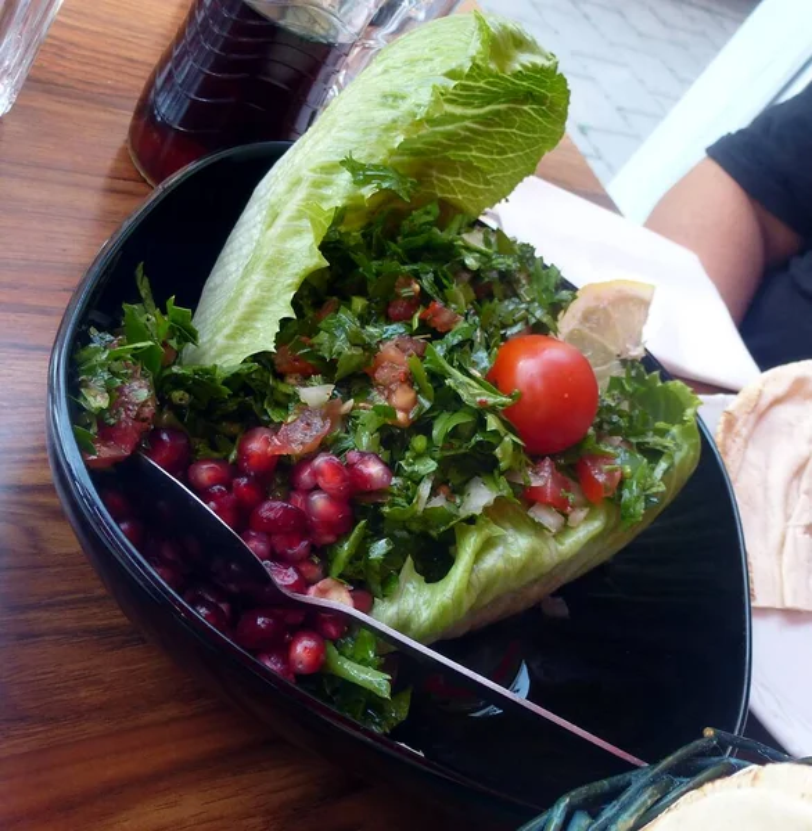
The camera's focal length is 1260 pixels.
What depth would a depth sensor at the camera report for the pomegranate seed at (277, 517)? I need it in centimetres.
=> 29.3 centimeters
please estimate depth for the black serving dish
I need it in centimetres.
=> 32.2 centimeters
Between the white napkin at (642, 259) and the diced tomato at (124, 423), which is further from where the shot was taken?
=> The white napkin
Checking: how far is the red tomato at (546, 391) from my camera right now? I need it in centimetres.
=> 31.8 centimeters
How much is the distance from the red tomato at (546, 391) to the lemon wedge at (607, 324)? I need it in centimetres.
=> 6.2 centimeters
